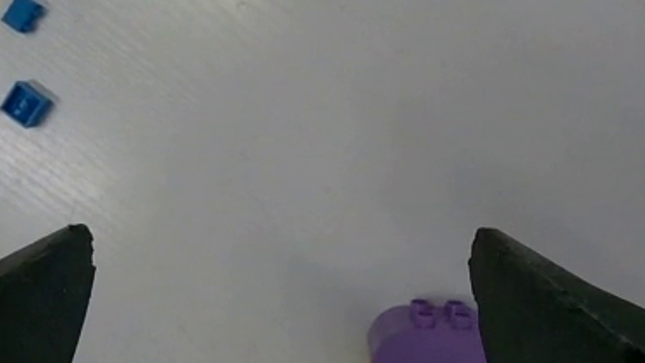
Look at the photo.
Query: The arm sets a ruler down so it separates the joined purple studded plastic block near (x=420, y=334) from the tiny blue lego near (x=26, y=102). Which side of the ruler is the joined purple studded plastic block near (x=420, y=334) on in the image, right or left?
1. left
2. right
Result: 2
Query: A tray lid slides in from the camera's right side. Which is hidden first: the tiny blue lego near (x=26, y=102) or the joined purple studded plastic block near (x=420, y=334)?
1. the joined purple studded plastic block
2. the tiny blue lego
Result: 1
